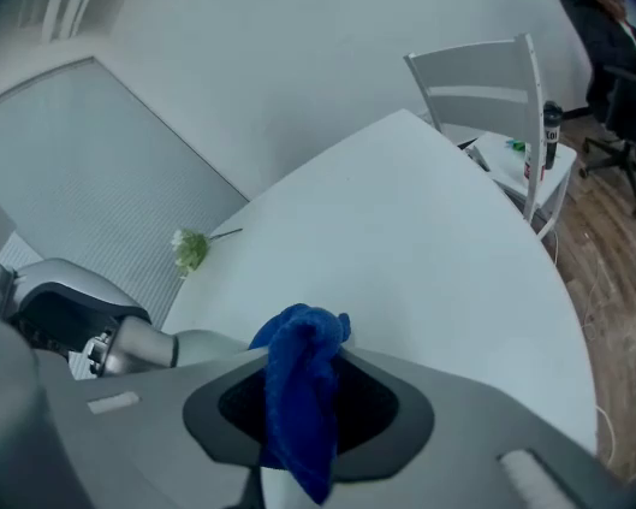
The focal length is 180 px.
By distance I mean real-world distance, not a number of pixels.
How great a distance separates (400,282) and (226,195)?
128.3 centimetres

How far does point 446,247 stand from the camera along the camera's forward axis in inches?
4.76

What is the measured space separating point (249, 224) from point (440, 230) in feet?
1.28

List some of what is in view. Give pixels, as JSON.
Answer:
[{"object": "blue cloth", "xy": [296, 370]}]

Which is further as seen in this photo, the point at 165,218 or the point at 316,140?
the point at 316,140

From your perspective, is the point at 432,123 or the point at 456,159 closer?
the point at 456,159

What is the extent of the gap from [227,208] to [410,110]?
1.33 meters

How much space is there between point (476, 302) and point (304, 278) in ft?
0.51

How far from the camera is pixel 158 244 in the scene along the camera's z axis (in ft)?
2.33

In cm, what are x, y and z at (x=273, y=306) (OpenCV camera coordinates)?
(-5.2, 6.0, 20.3)

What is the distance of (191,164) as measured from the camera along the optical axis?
0.95 meters

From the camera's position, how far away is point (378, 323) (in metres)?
0.12

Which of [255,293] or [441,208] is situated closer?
[441,208]

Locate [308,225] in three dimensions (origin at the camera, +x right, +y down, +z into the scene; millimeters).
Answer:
(-14, -41, 254)

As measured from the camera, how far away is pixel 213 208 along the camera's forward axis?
102.1cm

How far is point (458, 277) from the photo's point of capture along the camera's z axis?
0.10 meters

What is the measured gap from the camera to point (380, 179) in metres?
0.21

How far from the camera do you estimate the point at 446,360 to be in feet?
0.28
